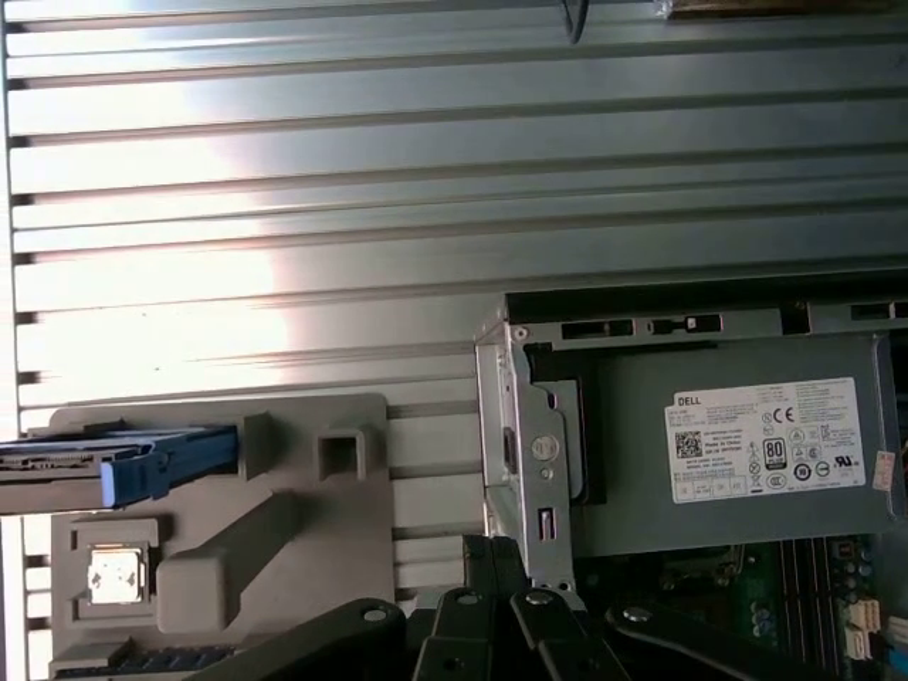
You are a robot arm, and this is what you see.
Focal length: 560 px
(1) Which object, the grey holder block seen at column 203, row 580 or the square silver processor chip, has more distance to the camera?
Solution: square silver processor chip
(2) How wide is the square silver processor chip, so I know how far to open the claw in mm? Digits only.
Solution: 34
